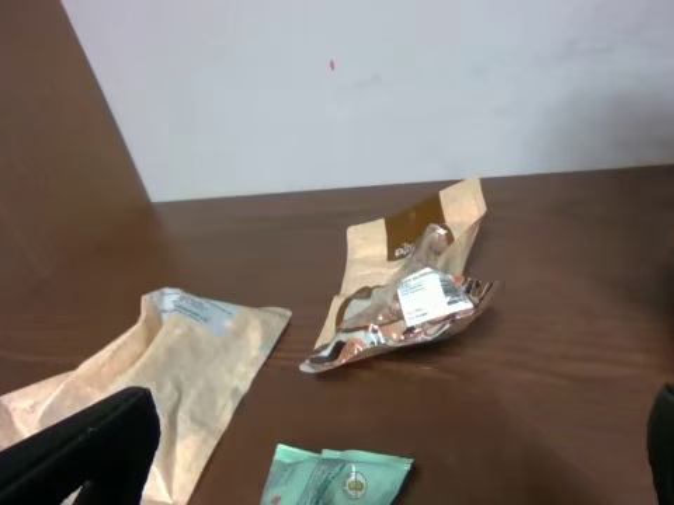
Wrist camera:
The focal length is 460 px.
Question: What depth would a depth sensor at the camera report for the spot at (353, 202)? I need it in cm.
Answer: ~61.6 cm

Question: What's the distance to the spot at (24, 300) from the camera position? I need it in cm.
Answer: ~56.6 cm

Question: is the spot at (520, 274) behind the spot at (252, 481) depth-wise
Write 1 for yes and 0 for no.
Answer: 1

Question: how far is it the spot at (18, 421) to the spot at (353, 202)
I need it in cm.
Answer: ~41.9 cm

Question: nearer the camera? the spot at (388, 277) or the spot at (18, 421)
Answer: The spot at (18, 421)

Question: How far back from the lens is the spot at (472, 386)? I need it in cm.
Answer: ~31.0 cm

